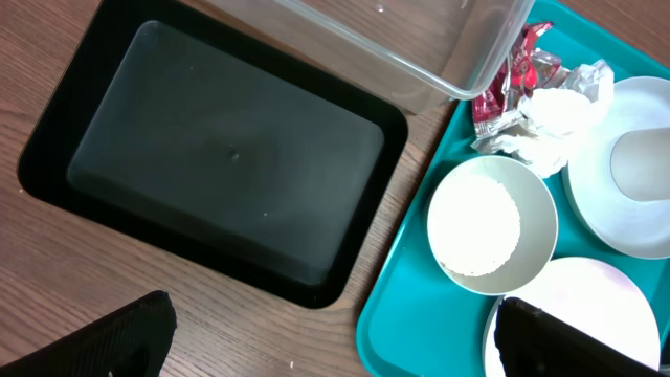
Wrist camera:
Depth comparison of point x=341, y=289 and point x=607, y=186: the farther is point x=607, y=186.
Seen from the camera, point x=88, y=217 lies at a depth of 0.281 m.
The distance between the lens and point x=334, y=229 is 0.320 m.
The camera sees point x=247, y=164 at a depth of 0.313 m.
